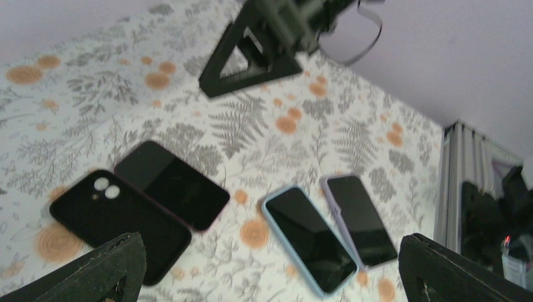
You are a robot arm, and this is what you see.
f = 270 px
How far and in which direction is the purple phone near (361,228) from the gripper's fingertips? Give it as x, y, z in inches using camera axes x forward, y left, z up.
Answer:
(12.4, -5.5, -3.3)
